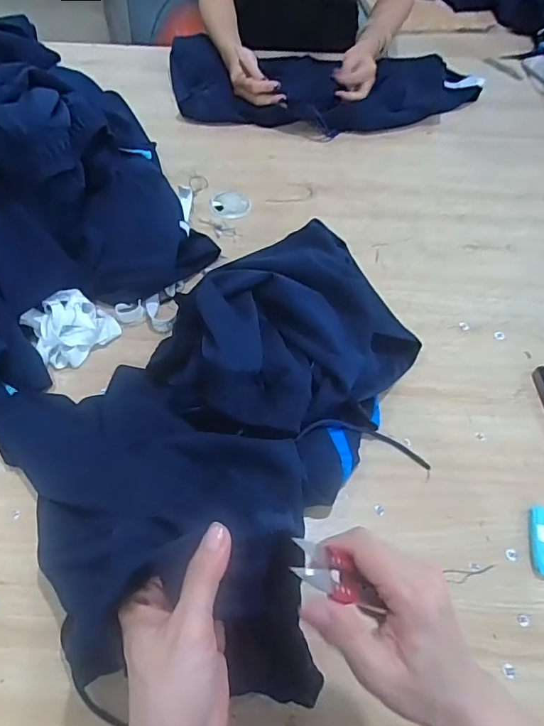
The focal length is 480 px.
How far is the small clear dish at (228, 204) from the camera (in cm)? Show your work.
Edge pixels: (210, 205), (251, 205)
Actual size ~ 6.4 cm
Apparent size = 251 - 210 = 41 px
Depth = focal length * actual size / apparent size = 480 * 6.4 / 41 = 74.9 cm
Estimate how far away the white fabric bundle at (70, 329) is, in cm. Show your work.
Edge pixels: (44, 363), (114, 317)
Actual size ~ 10.5 cm
Apparent size = sqrt((114 - 44)**2 + (363 - 317)**2) = 84 px
Depth = focal length * actual size / apparent size = 480 * 10.5 / 84 = 60.0 cm
